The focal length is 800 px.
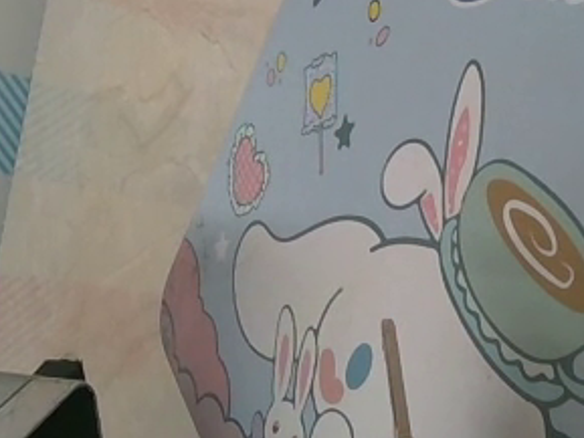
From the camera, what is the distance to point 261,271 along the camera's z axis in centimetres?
17.3

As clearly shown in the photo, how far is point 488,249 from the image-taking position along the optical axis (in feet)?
0.388

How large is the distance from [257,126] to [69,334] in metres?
0.344

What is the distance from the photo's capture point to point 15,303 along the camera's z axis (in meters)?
0.603

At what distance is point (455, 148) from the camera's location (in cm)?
12.7

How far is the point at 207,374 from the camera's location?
0.187 metres

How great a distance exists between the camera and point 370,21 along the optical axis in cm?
15.1

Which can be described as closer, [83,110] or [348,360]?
[348,360]

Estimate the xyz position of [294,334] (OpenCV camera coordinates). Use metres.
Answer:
(0.001, 0.023, 0.160)

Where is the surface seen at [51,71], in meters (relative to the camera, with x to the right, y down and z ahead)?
(-0.178, -0.111, 0.626)

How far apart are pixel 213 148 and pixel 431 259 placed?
24.4 centimetres

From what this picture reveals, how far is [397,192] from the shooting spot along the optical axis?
0.138 meters

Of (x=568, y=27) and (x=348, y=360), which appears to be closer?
(x=568, y=27)

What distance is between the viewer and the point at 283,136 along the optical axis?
0.171m

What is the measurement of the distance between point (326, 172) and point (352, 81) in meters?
0.018

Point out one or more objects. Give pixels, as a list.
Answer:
- small thin dark metal key [401, 398]

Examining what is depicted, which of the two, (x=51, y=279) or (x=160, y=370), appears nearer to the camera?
(x=160, y=370)

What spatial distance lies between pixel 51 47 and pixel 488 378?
0.586 metres
